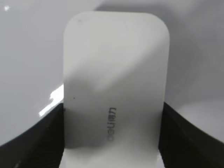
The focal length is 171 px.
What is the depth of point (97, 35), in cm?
9.6
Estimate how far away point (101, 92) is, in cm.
10.0
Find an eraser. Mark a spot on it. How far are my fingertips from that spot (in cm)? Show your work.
Where the fingertips would meet: at (111, 113), depth ≈ 12.1 cm
Eraser: at (114, 69), depth ≈ 9.8 cm
Ahead = object depth − fingertip depth = 9.8 − 12.1 = -2.3 cm
Right of the fingertips ≈ 0.2 cm
Down from the fingertips ≈ -3.0 cm
Distance = √(ahead² + right² + down²) = √((-2.3)² + 0.2² + (-3.0)²) = 3.8 cm
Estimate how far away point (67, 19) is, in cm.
14.2
